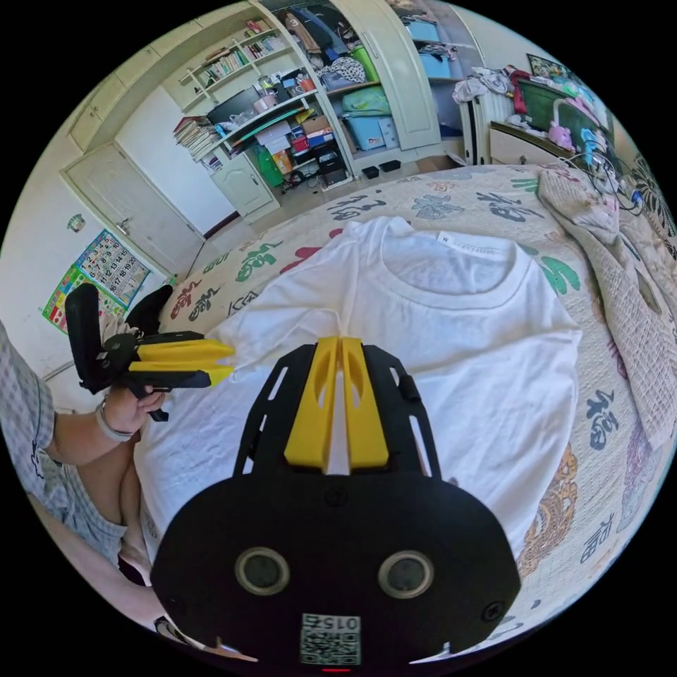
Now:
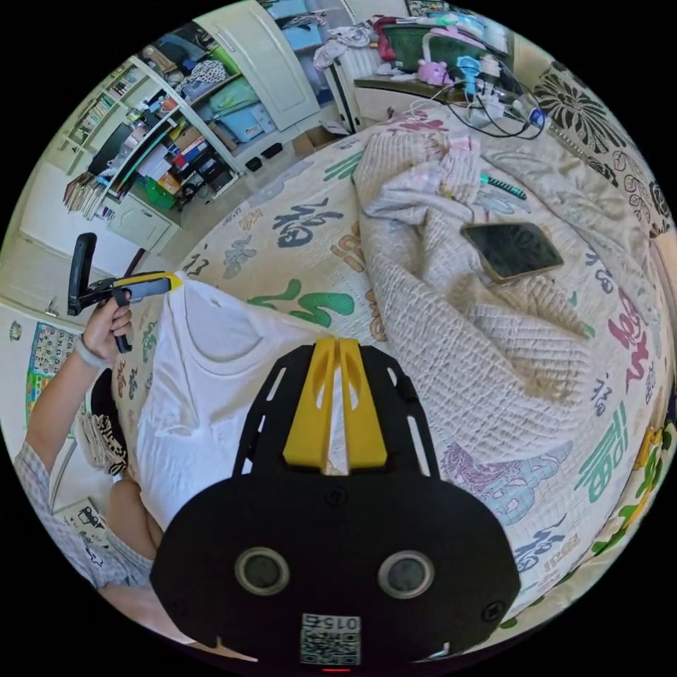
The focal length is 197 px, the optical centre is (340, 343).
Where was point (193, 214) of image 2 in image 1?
[297, 198]
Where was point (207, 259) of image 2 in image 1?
[382, 200]
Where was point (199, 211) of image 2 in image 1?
[304, 197]
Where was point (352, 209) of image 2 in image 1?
[549, 216]
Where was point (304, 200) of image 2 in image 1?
[500, 192]
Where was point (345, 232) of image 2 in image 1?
[552, 229]
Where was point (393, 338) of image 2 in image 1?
[616, 318]
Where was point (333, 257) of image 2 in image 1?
[551, 242]
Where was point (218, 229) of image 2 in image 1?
[391, 184]
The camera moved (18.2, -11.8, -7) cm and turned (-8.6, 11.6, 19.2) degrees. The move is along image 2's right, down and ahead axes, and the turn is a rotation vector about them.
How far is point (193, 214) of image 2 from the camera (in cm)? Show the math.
In image 1: (297, 198)
Lens distortion: too large to triangulate
Estimated depth ≈ 115.0 cm
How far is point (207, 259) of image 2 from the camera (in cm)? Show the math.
In image 1: (382, 200)
Lens distortion: too large to triangulate
Estimated depth ≈ 30.7 cm
